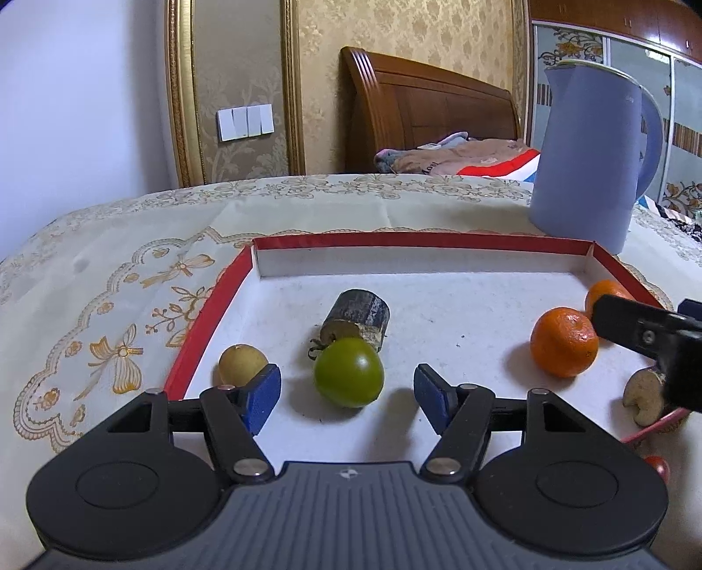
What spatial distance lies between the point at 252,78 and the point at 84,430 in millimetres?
938

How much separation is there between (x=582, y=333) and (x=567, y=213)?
0.805ft

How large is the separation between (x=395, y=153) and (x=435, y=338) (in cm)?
105.2

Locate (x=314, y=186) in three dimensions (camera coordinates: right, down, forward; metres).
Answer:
(-0.052, -0.162, 0.492)

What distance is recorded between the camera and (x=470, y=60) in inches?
61.57

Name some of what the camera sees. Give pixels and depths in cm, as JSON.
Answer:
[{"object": "green tomato", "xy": [349, 372], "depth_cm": 14.7}, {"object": "embroidered tablecloth", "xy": [109, 280], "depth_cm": 27.1}, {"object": "yellowish round fruit", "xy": [242, 363], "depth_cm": 15.7}, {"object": "dark stubby cylinder", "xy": [357, 318], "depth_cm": 17.1}]

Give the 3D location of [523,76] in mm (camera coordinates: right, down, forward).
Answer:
(1550, -1903, 2134)

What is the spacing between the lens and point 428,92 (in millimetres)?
1265

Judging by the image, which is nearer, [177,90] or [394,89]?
[177,90]

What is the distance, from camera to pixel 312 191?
46.8 cm

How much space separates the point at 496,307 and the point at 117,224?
520 millimetres

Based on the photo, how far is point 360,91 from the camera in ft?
3.296

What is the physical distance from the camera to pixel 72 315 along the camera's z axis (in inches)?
8.76

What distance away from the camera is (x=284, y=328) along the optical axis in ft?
0.698

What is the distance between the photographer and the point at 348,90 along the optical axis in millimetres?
1066

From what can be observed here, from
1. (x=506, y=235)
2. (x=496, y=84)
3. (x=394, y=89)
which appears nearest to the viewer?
(x=506, y=235)

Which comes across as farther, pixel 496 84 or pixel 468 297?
pixel 496 84

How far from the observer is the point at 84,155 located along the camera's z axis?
0.582 metres
